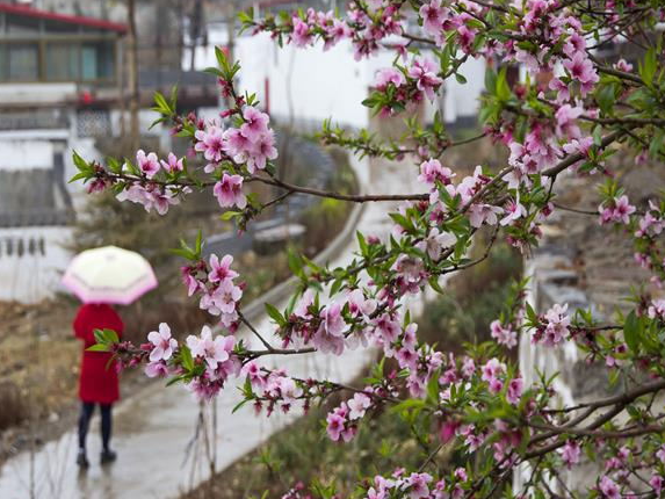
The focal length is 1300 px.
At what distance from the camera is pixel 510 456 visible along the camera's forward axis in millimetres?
3137

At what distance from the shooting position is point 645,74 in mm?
2738

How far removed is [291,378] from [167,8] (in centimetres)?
3373

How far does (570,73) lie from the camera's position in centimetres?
317

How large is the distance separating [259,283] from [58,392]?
4426 millimetres

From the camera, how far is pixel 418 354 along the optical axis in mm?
3640

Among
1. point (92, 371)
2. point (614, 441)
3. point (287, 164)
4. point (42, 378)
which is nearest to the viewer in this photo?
point (614, 441)

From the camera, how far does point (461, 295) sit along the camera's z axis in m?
12.9

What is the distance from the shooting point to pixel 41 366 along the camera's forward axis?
13574 millimetres

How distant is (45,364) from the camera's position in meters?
12.9

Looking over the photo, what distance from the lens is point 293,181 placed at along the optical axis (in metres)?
23.8

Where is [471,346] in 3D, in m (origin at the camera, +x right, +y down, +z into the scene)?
(0.50, 0.35, 4.71)

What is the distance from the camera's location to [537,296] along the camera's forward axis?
24.8 feet

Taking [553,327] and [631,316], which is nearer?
[631,316]

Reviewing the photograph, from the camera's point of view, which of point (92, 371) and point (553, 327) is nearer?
point (553, 327)

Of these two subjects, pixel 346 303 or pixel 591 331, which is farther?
pixel 591 331

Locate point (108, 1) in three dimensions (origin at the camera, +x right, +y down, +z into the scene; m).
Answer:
(-6.19, -6.85, 36.05)

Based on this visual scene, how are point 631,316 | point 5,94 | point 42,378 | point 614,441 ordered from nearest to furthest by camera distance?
point 631,316
point 614,441
point 42,378
point 5,94

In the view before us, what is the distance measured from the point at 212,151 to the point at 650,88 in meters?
1.05

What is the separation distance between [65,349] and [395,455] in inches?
273

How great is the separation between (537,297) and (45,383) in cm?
602

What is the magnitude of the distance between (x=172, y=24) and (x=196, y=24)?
5.40 ft

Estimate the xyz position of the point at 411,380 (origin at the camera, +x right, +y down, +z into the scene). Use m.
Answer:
(0.23, 0.38, 3.75)
